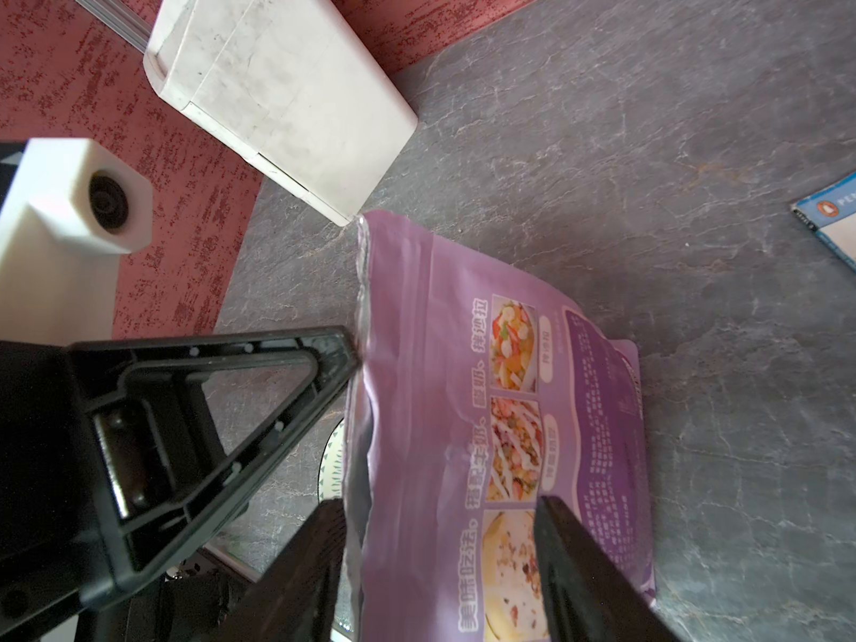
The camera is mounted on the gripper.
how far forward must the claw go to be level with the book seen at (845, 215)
The book seen at (845, 215): 7.0in.
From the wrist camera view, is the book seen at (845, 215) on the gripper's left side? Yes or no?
No
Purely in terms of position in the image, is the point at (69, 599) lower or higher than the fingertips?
In the image, the point at (69, 599) appears lower than the fingertips.
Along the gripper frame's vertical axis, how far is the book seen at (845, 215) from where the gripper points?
Move 1.4in up.
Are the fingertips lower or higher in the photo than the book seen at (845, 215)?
The fingertips are lower in the photo.
